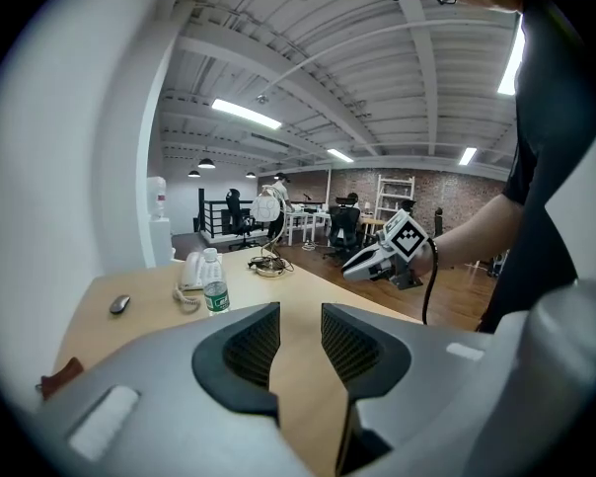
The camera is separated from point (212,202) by 116.2 inches.
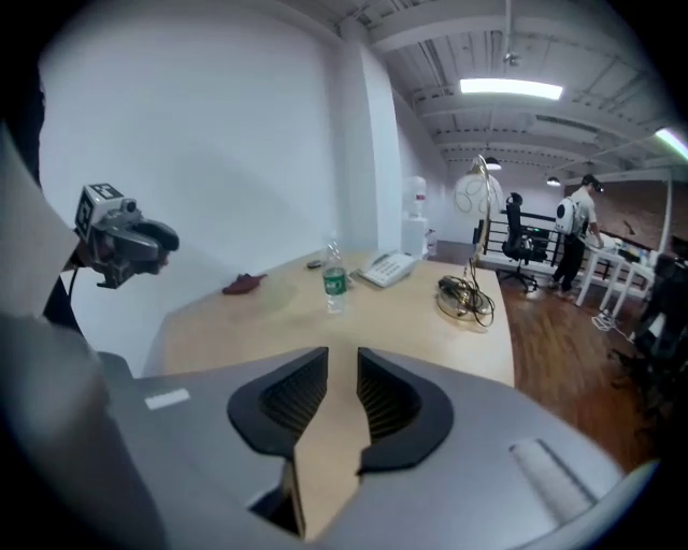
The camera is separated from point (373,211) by 45.9 inches.
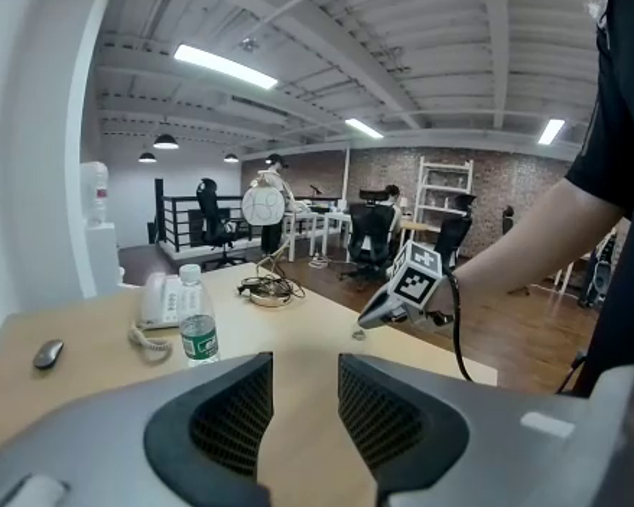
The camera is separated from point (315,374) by 16.3 inches.
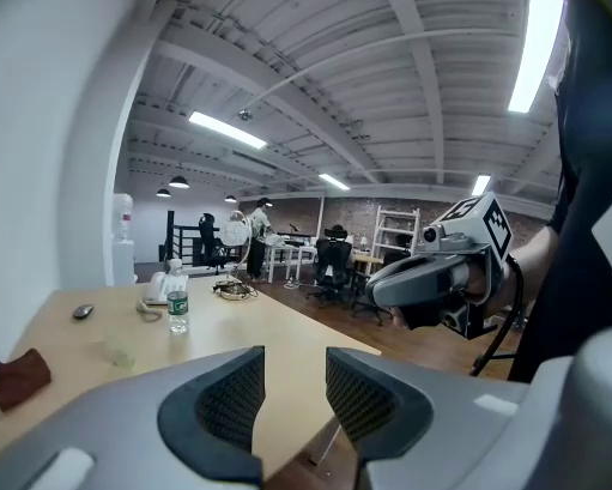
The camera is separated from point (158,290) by 23.0 inches.
